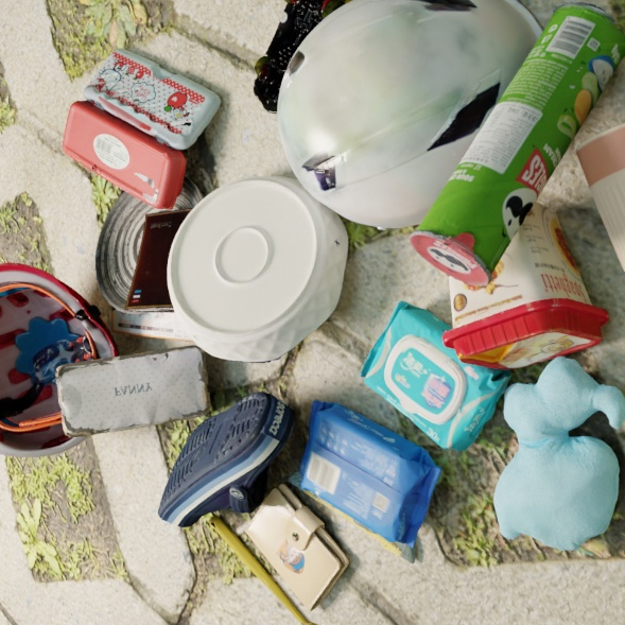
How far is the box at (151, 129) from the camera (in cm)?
116.8
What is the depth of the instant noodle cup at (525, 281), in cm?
83.2
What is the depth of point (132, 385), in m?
1.078
